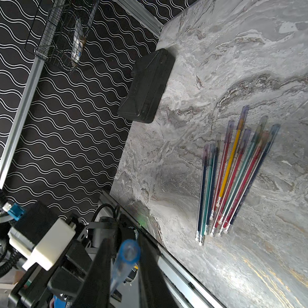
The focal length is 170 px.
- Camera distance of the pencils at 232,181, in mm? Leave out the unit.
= 359
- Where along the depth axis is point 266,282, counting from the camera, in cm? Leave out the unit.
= 28.6
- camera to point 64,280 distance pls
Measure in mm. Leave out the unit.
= 176
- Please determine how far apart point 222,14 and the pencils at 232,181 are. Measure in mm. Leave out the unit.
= 437
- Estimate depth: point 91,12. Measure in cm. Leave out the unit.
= 60.7
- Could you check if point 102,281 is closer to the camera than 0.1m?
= Yes.
